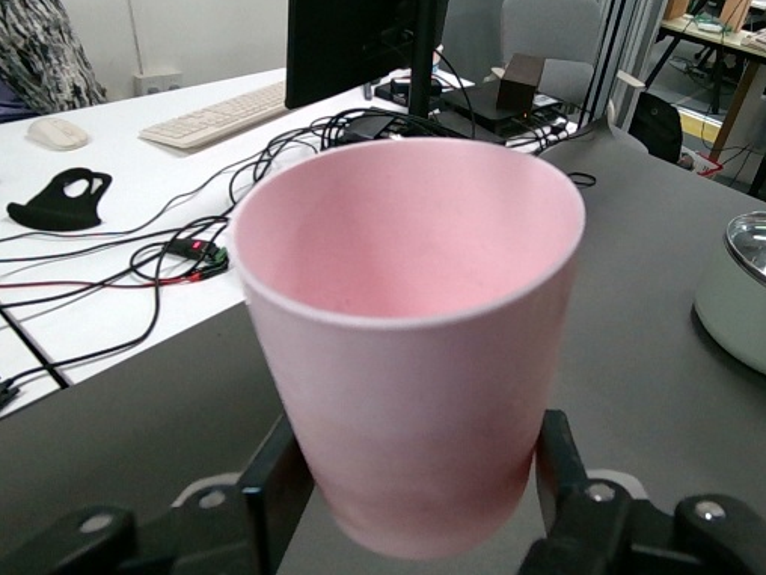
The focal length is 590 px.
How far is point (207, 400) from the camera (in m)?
0.629
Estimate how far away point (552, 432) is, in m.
0.142
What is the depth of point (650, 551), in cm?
10.3
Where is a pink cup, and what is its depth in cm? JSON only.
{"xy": [404, 266], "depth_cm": 15.7}
